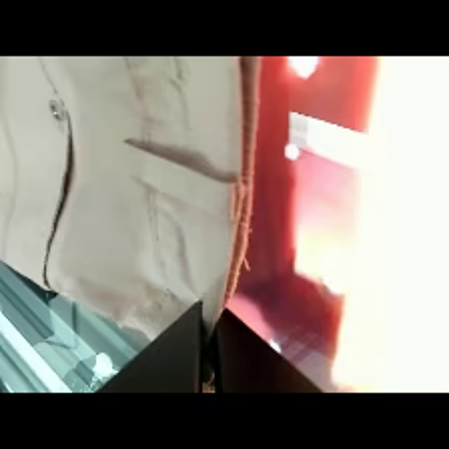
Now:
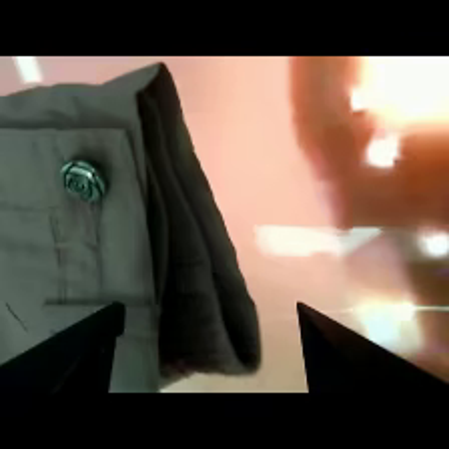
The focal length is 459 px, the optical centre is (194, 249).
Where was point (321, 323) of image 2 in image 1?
on the gripper
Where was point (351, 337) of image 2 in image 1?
on the gripper
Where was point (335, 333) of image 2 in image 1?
on the gripper
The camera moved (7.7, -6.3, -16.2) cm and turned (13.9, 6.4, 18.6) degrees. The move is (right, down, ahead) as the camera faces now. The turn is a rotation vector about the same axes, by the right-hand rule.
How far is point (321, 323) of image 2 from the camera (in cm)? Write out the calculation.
Match in image 1: it moves with the camera, so can't triangulate
Estimated depth ~ 14.3 cm
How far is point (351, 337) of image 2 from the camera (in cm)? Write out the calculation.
Match in image 1: it moves with the camera, so can't triangulate
Estimated depth ~ 13.2 cm
